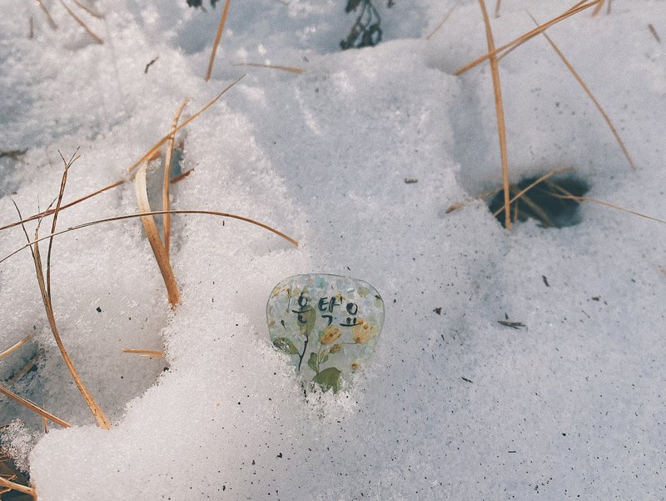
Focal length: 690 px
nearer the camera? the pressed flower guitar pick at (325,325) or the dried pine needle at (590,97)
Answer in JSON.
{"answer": "pressed flower guitar pick"}
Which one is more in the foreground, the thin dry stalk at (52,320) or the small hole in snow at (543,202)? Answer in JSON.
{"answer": "thin dry stalk"}
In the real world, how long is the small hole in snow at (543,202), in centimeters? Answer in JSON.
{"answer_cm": 2.8}
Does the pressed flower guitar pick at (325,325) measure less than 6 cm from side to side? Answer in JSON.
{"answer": true}
